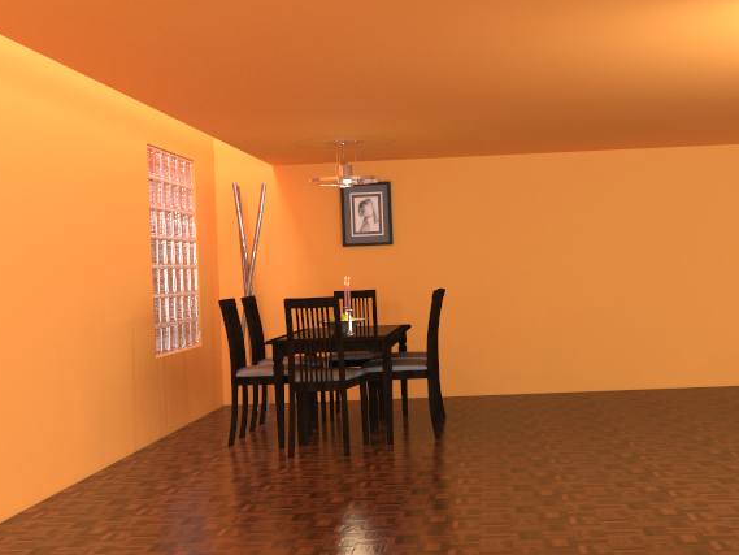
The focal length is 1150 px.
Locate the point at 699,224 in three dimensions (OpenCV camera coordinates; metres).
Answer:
(2.35, -0.38, 8.07)

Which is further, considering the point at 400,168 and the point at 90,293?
the point at 400,168

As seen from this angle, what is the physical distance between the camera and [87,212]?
18.7 ft

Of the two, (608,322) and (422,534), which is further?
(608,322)

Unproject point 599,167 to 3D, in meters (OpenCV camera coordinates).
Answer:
(1.64, -0.79, 8.13)

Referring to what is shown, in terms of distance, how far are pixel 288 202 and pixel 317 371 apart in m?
2.73

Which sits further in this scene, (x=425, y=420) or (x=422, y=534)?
(x=425, y=420)

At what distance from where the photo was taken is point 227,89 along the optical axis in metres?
4.92

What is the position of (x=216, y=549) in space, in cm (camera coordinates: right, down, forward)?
(-52, 92, 394)

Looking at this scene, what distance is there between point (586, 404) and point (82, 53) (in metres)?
4.39

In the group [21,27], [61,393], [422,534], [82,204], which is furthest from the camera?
[82,204]

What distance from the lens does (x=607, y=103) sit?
18.8 feet

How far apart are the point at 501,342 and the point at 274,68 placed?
4.17 m

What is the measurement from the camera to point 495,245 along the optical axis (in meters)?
8.21

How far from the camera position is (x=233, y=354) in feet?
20.8

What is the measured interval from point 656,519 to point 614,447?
161cm

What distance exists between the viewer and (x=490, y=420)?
686 centimetres

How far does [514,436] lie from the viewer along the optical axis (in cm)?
618

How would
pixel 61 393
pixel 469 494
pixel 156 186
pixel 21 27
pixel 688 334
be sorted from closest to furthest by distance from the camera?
pixel 21 27 → pixel 469 494 → pixel 61 393 → pixel 156 186 → pixel 688 334

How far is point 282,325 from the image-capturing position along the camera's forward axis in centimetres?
838

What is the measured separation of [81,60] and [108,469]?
2333 mm

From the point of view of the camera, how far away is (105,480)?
5446 mm

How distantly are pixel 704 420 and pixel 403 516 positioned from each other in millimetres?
2755
